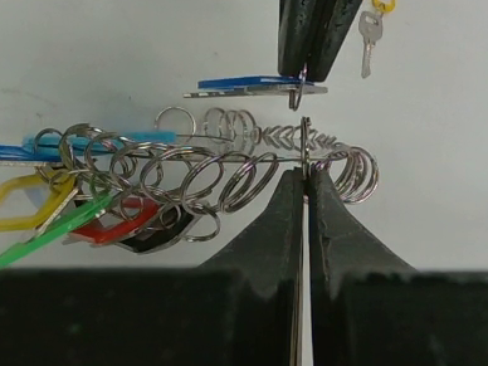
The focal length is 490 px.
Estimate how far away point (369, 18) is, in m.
0.389
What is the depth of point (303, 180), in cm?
13.3
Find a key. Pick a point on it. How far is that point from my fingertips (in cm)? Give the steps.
Where the fingertips would meet: at (308, 179), depth ~ 14.9 cm
Key: at (371, 27), depth ~ 39.1 cm
Ahead = object depth - fingertip depth = 39.1 - 14.9 = 24.2 cm
Right of the fingertips ~ 4.7 cm
Down from the fingertips ~ -9.4 cm
Straight-line distance = sqrt(ahead**2 + right**2 + down**2) = sqrt(24.2**2 + 4.7**2 + (-9.4)**2) = 26.4 cm
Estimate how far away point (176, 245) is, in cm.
28.1
